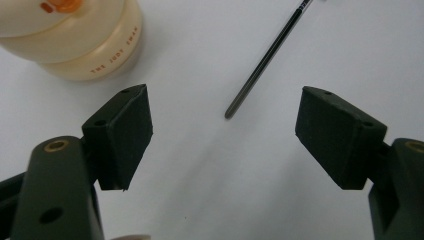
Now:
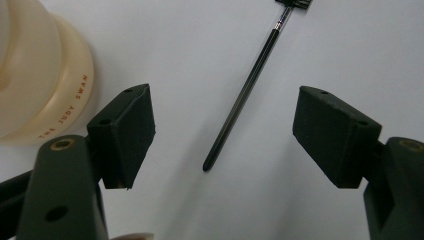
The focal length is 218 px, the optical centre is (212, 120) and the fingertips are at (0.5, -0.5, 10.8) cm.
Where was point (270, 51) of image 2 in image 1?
[290, 31]
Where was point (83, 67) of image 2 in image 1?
[135, 21]
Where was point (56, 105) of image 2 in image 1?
[108, 48]
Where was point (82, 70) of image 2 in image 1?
[134, 23]
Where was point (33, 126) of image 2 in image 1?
[86, 61]
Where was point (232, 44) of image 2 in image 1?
[260, 19]
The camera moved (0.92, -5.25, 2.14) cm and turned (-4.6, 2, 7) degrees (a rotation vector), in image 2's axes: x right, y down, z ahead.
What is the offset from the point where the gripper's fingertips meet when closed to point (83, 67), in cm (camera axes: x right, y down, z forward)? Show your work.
In image 1: (135, 21)
Lens distortion: small
Corrected for the turn = (135, 21) rotated by (4.6, -2, -7) degrees = (110, 9)
Disparity in y = 9 - 67 = -58 px
Pixels from centre = 9 - 120 = -111 px
Depth = (focal length * move down - pixels from centre * move ahead) / disparity = (218 * (-5.25) - (-111) * 2.14) / (-58) = (-1144.5 - (-237.54)) / (-58) = -906.96 / (-58) = 15.6 cm
Right of the camera = (x - centre x) * depth / focal length = (83 - 212) * 15.6 / 218 = -9.2 cm
Down from the camera = (y - centre y) * depth / focal length = (67 - 120) * 15.6 / 218 = -3.8 cm
From the fingertips = (right, down, depth) - fingertips = (-9.2, -3.8, 15.6) - (0.5, -0.5, 10.8) = (-9.7, -3.3, 4.8) cm
Between the fingers? no
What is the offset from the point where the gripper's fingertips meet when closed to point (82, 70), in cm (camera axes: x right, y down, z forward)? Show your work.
In image 1: (134, 23)
Lens distortion: small
Corrected for the turn = (134, 23) rotated by (4.6, -2, -7) degrees = (109, 11)
Disparity in y = 11 - 70 = -59 px
Pixels from centre = 11 - 120 = -109 px
Depth = (focal length * move down - pixels from centre * move ahead) / disparity = (218 * (-5.25) - (-109) * 2.14) / (-59) = (-1144.5 - (-233.26)) / (-59) = -911.24 / (-59) = 15.4 cm
Right of the camera = (x - centre x) * depth / focal length = (82 - 212) * 15.4 / 218 = -9.2 cm
Down from the camera = (y - centre y) * depth / focal length = (70 - 120) * 15.4 / 218 = -3.5 cm
From the fingertips = (right, down, depth) - fingertips = (-9.2, -3.5, 15.4) - (0.5, -0.5, 10.8) = (-9.7, -3.0, 4.6) cm
Between the fingers? no
